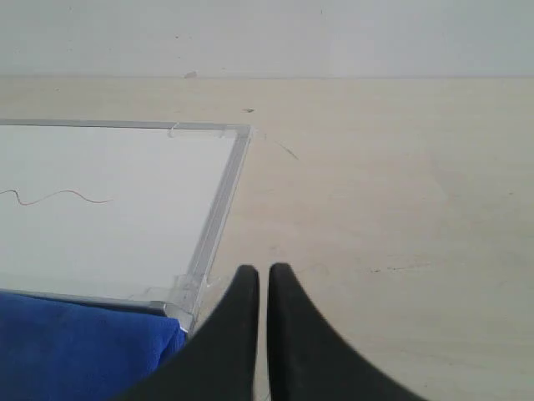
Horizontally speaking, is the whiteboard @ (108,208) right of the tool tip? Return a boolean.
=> False
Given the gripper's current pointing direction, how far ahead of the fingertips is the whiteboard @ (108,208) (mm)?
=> 282 mm.
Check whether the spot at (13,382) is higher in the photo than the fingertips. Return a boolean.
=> False.
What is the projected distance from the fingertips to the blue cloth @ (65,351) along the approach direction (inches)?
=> Something like 4.0 in.
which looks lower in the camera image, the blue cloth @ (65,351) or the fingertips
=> In the camera image, the blue cloth @ (65,351) appears lower than the fingertips.
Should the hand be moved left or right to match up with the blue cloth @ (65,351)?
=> The answer is left.
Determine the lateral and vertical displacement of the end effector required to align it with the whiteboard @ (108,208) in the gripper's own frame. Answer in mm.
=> Shift 155 mm to the left and 98 mm down.
